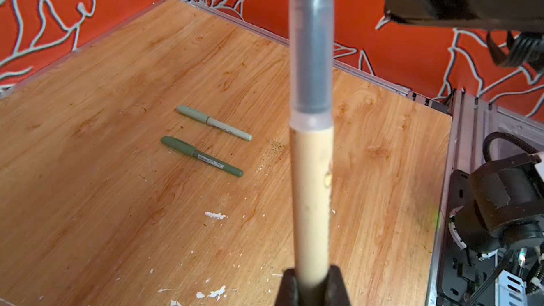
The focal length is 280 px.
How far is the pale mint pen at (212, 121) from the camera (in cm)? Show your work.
Physical size ~ 14.3 cm
Opposite edges: (177, 107), (252, 138)
Size in pixels = sqrt((252 - 177)**2 + (138 - 107)**2) = 81 px
Distance = focal length * physical size / size in pixels = 280 * 14.3 / 81 = 49.4 cm
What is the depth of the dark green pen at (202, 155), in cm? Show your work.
Physical size ~ 14.3 cm
Opposite edges: (161, 138), (243, 173)
Size in pixels = sqrt((243 - 161)**2 + (173 - 138)**2) = 89 px
Distance = focal length * physical size / size in pixels = 280 * 14.3 / 89 = 45.0 cm
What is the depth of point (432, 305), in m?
0.353
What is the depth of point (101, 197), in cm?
37.9
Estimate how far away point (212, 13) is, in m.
0.729
